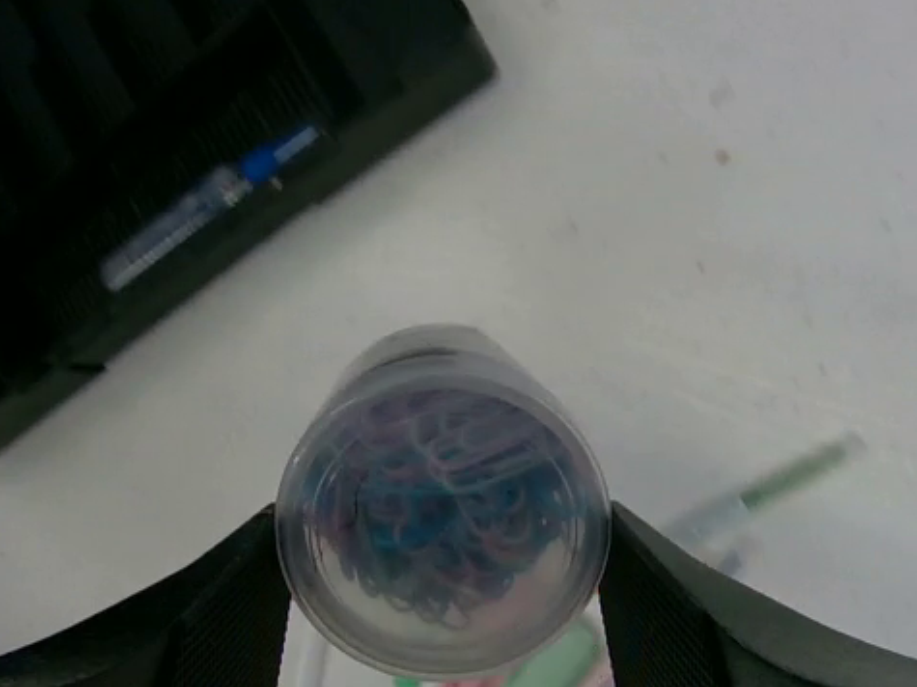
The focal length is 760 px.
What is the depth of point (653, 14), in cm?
33.2
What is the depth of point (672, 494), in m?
0.332
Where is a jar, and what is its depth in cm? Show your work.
Pixel: (443, 504)
Edge pixels: (332, 644), (547, 398)
Span in pixels = sqrt((547 - 332)**2 + (644 - 398)**2) = 327 px
Physical span ~ 5.8 cm
Distance = focal length * physical span / span in pixels = 760 * 5.8 / 327 = 13.5 cm
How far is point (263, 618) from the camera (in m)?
0.111
